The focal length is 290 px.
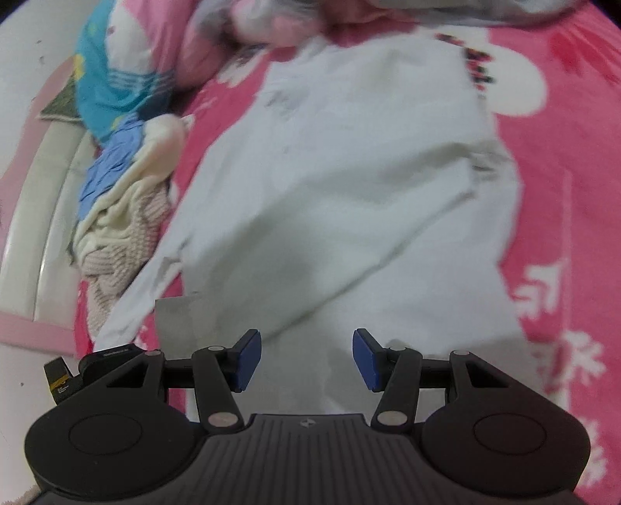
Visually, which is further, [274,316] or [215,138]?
[215,138]

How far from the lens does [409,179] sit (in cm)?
21.5

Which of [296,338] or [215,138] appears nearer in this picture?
[296,338]

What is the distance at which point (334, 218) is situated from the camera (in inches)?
10.12

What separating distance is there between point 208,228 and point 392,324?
0.279 m

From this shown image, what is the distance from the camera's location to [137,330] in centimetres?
47.0

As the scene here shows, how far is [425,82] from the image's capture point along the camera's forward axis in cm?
22.3

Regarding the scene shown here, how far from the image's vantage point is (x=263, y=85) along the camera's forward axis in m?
0.386

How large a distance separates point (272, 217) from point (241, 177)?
0.100 metres

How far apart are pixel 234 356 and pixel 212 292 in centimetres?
26.3

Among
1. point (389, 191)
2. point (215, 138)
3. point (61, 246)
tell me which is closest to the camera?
point (389, 191)

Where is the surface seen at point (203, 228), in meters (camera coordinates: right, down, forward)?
(-0.146, -0.053, 0.383)

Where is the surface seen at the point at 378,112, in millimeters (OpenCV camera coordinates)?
(72, -156, 260)

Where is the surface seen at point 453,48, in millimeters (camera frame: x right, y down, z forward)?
(147, -221, 203)

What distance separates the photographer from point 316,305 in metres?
0.249

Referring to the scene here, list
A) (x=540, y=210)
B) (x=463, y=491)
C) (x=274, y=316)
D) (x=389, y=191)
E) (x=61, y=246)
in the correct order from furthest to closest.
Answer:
(x=61, y=246)
(x=274, y=316)
(x=389, y=191)
(x=540, y=210)
(x=463, y=491)

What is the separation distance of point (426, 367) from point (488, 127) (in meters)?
0.216

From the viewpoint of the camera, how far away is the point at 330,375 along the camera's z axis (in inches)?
8.95

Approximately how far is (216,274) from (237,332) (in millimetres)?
85

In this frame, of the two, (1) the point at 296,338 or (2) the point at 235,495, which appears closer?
(2) the point at 235,495

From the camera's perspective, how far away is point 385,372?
9.2 centimetres

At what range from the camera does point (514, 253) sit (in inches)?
6.50

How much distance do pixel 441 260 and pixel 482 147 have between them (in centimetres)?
9.5
